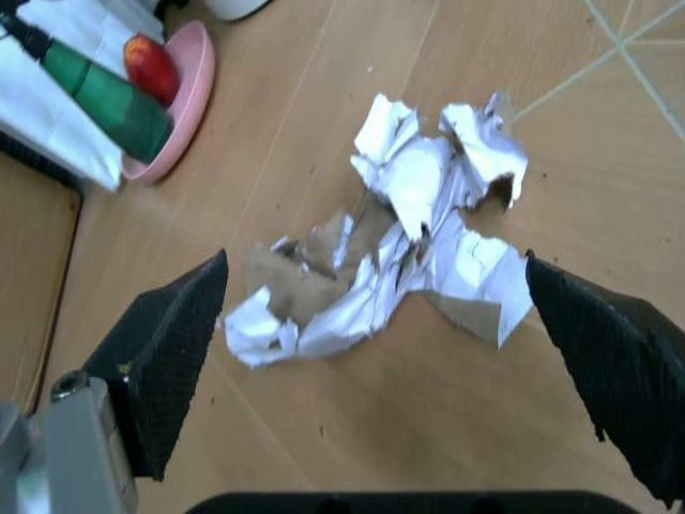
Relative to the camera, the crumpled white paper wad at pixel 407,246 sits at a depth of 21 centimeters.
Taking the spot at pixel 116,379 as the reference, the spot at pixel 451,33 is farther away by 22 centimeters.
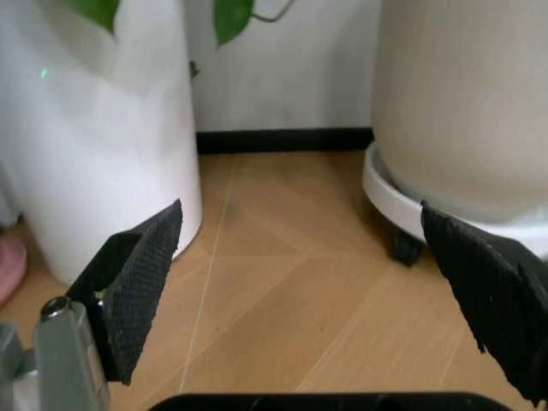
Relative to the camera, the spot at pixel 104,122 sits at a depth of 43 centimeters.
Taking the white pot at pixel 103,128 as the reference, the spot at pixel 359,127 is farther away by 50 centimeters.
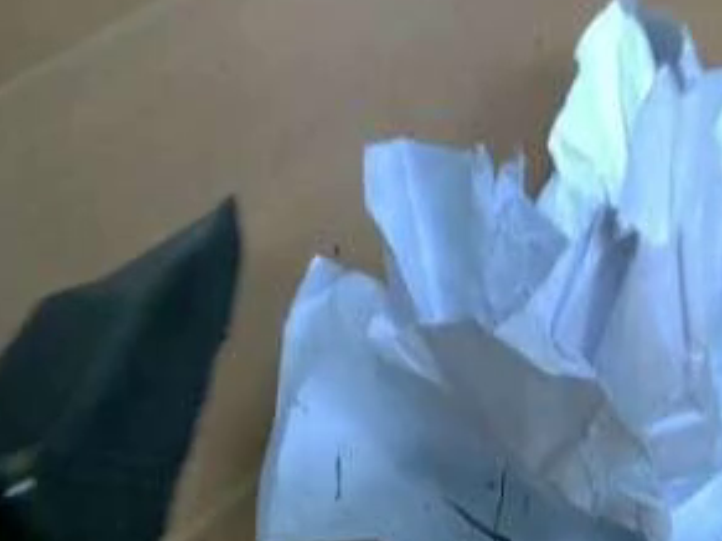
Relative to the camera, the spot at pixel 234,167 sits at a depth of 22 centimeters.
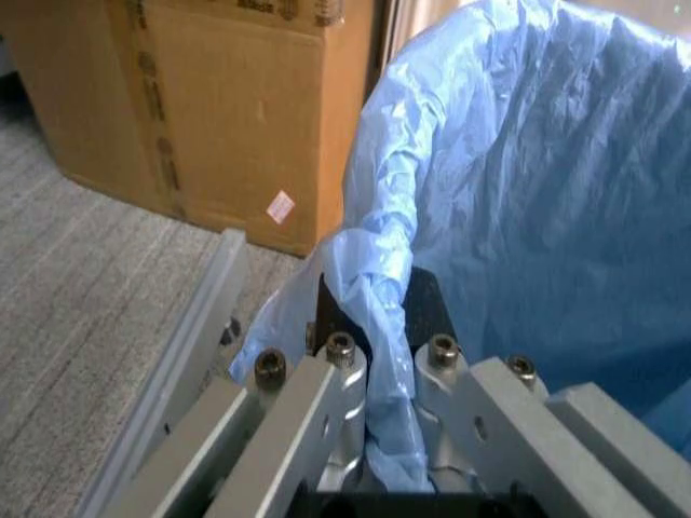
Relative to the camera, the spot at pixel 130,77 sits at a depth of 50 centimeters.
